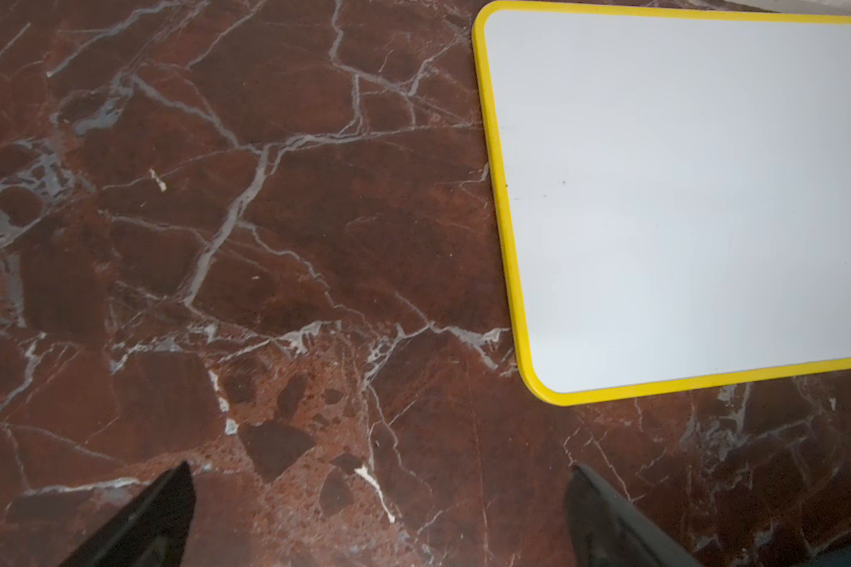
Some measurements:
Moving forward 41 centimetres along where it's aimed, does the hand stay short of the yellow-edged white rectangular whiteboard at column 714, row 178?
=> no
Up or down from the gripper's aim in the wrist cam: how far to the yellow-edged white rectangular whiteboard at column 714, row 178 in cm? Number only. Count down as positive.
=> -2.8
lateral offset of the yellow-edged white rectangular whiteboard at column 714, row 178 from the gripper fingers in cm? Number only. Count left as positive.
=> -20.2
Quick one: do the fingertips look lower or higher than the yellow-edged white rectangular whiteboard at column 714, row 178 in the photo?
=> lower
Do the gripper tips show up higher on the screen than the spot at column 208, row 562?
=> yes
